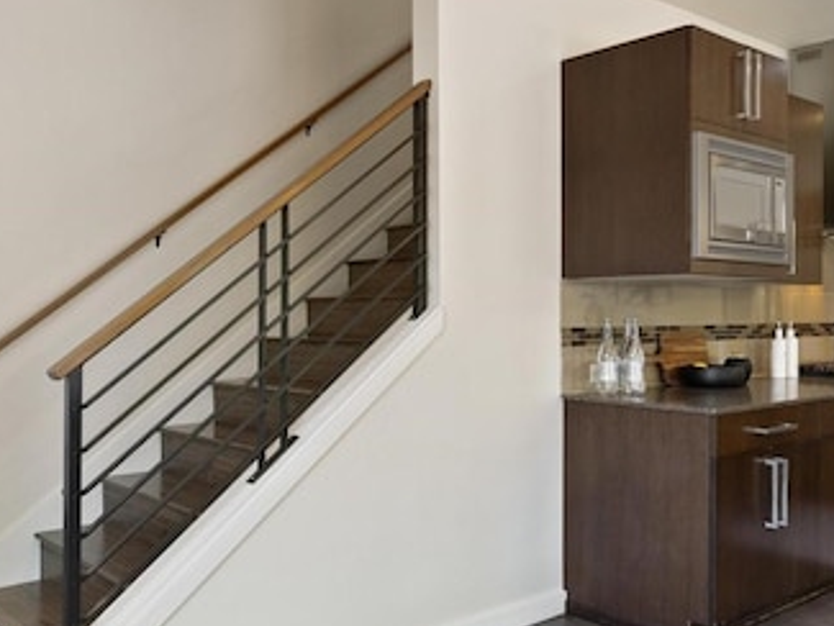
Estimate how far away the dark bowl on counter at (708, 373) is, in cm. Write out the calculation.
Endpoints: (674, 375), (752, 370)
True size ≈ 33.8 cm
Size in pixels = sqrt((752 - 674)^2 + (375 - 370)^2) = 78 px
Focal length ≈ 880 px
Depth = focal length * true size / size in pixels = 880 * 33.8 / 78 = 381.3 cm
